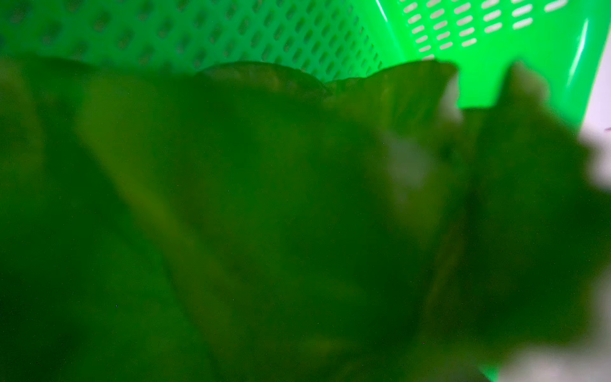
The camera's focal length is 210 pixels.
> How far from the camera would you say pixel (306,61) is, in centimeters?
about 11.4 centimeters
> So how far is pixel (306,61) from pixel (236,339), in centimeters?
about 11.8 centimeters
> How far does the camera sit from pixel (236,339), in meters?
about 0.068 meters
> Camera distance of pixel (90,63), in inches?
about 2.7 inches
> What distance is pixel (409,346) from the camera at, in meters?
about 0.073 meters
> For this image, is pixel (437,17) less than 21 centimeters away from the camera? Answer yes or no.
yes
